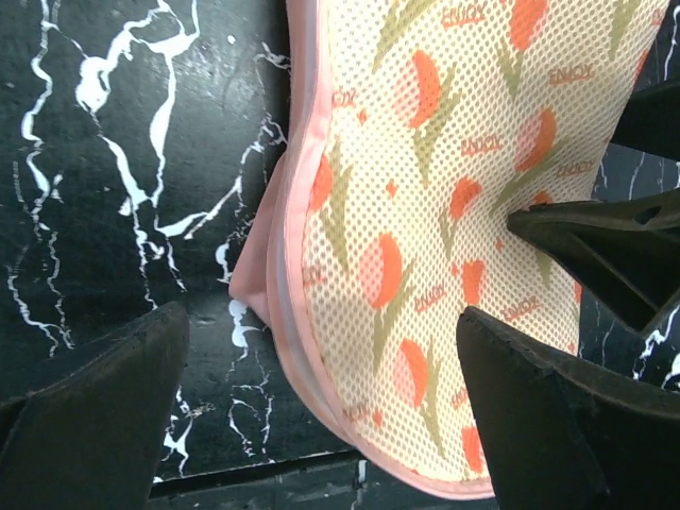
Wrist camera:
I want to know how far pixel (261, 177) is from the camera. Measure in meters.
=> Approx. 0.209 meters.
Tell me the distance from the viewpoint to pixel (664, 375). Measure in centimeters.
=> Approx. 35.4 centimeters.
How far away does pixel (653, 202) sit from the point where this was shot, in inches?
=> Approx. 6.7 inches.
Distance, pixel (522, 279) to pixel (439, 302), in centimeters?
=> Approx. 5.8 centimeters.
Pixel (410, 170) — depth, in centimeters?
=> Approx. 19.1 centimeters.
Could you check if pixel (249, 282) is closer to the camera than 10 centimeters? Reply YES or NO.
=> NO.
